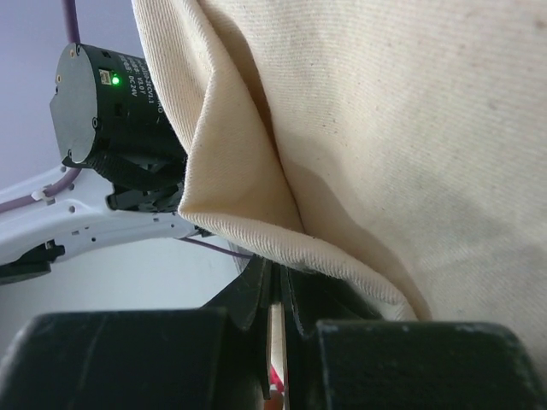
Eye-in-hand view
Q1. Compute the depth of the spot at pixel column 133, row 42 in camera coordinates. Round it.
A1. The camera is 24in from the spot at pixel column 133, row 42.

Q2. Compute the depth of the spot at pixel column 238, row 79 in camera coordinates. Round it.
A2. The camera is 4in from the spot at pixel column 238, row 79.

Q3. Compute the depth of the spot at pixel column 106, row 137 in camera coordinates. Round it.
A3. The camera is 6in from the spot at pixel column 106, row 137.

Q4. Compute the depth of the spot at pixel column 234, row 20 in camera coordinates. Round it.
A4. The camera is 4in from the spot at pixel column 234, row 20.

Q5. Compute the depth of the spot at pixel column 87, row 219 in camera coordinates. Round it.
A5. The camera is 11in from the spot at pixel column 87, row 219.

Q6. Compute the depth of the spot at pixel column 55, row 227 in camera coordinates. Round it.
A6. The camera is 11in from the spot at pixel column 55, row 227.

